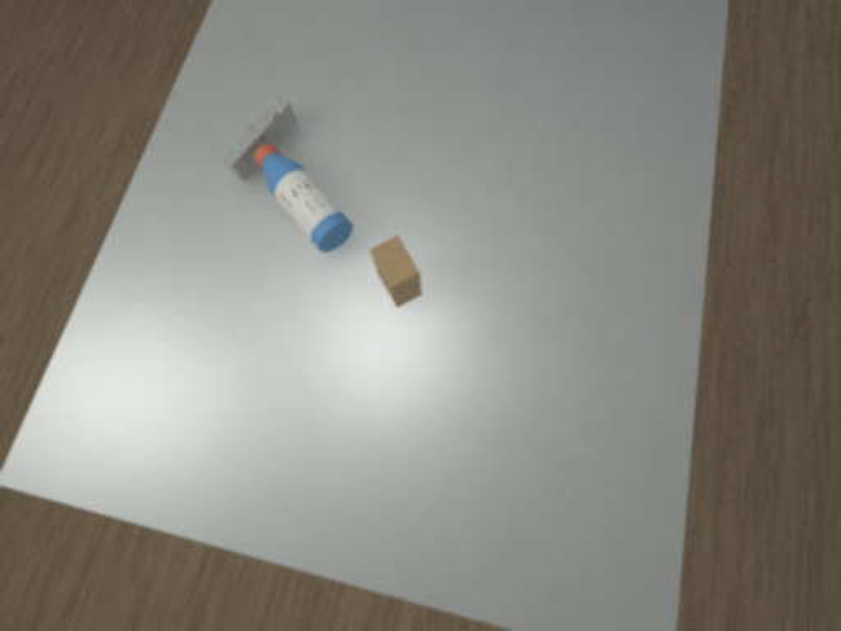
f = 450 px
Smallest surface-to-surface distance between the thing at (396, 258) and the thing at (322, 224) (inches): 2 inches
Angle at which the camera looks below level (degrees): 75 degrees
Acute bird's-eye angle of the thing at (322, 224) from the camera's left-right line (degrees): 50 degrees
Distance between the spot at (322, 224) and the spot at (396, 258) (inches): 4 inches
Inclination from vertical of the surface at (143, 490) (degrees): 90 degrees
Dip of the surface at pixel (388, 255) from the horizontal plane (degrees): 0 degrees
